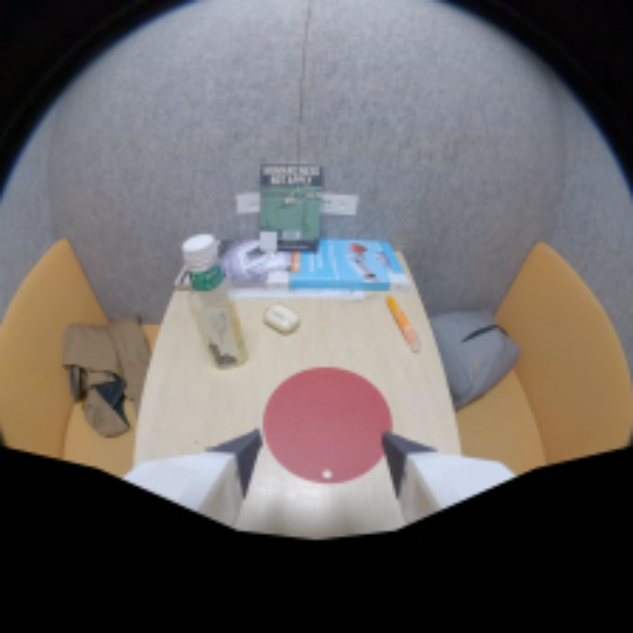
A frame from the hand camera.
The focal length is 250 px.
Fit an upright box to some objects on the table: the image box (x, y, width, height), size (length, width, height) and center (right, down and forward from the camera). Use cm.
orange marker: [387, 297, 34, 56]; [11.9, 2.1, 1.7]; [15.8, 1.5, 43.5] cm

